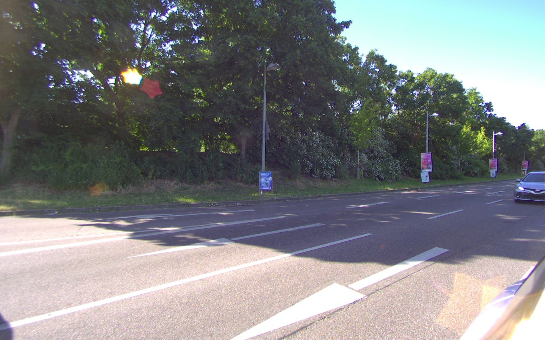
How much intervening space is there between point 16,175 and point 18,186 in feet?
2.71

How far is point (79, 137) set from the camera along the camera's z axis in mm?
13889

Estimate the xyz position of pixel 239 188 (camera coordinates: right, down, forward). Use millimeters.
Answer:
(-1533, 1120, 14777)

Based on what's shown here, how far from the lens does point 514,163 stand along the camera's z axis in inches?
2277

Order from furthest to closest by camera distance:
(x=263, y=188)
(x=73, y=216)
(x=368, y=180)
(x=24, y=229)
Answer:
(x=368, y=180)
(x=263, y=188)
(x=73, y=216)
(x=24, y=229)

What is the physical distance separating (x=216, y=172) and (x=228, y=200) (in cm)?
375

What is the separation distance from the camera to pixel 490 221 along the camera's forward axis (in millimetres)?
8039

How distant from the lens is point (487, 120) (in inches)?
1929

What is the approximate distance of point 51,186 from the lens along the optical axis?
11104 mm

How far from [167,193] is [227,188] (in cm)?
317

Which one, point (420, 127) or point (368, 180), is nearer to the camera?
point (368, 180)

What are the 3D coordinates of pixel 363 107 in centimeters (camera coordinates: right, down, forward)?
(756, -454, 2250)

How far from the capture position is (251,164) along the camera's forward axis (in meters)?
19.0

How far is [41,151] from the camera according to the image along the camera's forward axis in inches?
463

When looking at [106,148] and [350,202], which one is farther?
[106,148]

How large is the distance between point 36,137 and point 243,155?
993cm

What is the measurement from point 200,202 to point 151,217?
9.51ft

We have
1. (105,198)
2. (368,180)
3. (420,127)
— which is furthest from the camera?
(420,127)

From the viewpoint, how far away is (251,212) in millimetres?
9551

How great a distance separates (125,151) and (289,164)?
995cm

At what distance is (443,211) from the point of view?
9.87 metres

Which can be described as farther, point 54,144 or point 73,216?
point 54,144

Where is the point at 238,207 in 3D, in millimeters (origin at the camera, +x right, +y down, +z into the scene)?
(-1138, 1482, 10607)
